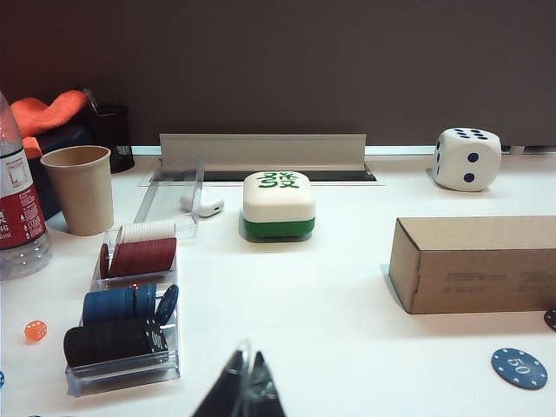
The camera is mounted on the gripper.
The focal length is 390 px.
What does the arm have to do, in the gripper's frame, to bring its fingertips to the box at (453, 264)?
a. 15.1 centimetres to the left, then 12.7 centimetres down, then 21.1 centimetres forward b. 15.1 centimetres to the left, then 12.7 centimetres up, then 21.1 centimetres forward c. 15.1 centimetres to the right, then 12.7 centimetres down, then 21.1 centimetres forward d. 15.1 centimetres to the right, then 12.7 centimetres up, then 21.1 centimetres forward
c.
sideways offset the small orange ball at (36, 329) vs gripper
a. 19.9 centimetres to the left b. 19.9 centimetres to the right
a.
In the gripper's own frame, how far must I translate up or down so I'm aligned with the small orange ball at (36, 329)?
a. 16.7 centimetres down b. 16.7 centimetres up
a.
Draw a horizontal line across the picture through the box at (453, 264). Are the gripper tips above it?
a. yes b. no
b.
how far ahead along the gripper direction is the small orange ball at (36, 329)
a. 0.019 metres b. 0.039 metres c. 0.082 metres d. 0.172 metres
d.
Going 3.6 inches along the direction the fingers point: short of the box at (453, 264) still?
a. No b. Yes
b.
